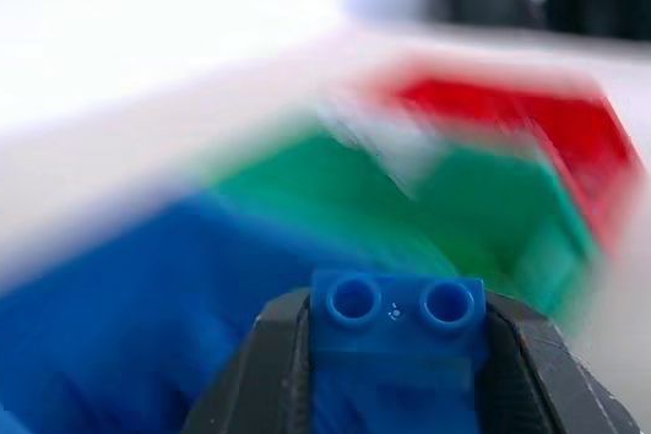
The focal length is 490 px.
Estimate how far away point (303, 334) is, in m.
0.08
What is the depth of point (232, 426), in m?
0.06
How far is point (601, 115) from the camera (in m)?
0.33
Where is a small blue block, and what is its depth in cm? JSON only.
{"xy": [403, 331], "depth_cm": 8.8}
